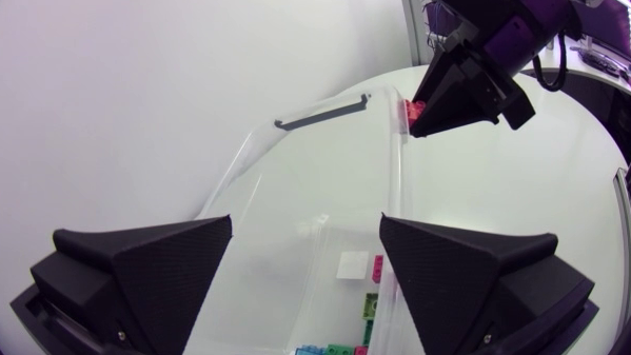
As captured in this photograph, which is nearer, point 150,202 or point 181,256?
point 181,256

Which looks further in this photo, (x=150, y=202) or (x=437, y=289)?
(x=150, y=202)

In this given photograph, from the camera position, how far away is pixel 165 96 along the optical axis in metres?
0.387

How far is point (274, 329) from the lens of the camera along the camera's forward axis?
0.277 meters

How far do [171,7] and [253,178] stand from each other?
39.9 centimetres

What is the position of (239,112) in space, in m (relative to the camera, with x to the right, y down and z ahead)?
(-0.181, -0.155, 0.535)

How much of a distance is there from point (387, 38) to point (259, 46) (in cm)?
75.4

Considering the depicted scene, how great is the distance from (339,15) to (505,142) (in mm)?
667

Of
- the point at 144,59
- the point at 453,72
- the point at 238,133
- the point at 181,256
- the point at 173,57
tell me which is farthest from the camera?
the point at 238,133

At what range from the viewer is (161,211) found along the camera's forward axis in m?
0.438

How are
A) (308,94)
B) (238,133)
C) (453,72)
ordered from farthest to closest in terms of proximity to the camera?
(308,94), (238,133), (453,72)

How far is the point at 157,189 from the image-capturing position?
1.384 feet

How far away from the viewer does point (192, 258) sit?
0.067 meters

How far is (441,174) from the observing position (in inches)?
15.58

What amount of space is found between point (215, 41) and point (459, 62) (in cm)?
47.9

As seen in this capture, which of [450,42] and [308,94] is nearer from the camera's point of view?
[450,42]

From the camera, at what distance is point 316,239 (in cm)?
37.3

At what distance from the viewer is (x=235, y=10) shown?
435 millimetres

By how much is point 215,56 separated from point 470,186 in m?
0.573

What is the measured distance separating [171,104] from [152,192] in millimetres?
186

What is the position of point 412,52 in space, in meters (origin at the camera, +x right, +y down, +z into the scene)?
(0.386, -0.481, 0.786)

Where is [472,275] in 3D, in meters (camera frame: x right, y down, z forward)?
(0.039, 0.025, 0.046)

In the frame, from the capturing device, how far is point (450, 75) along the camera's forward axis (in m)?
0.150
